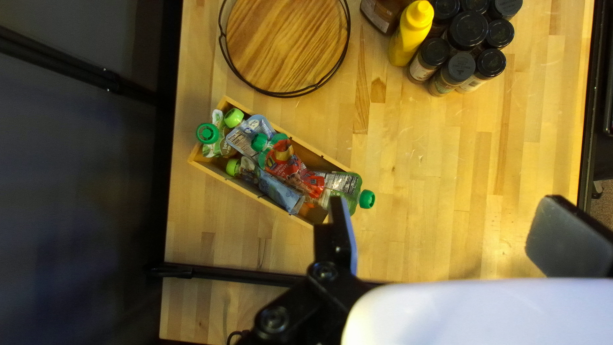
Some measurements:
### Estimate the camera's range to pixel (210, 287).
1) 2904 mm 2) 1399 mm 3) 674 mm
3

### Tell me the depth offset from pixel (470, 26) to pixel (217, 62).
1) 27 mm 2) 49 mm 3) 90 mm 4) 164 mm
4

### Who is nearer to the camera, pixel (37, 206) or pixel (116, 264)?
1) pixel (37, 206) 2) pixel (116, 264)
1

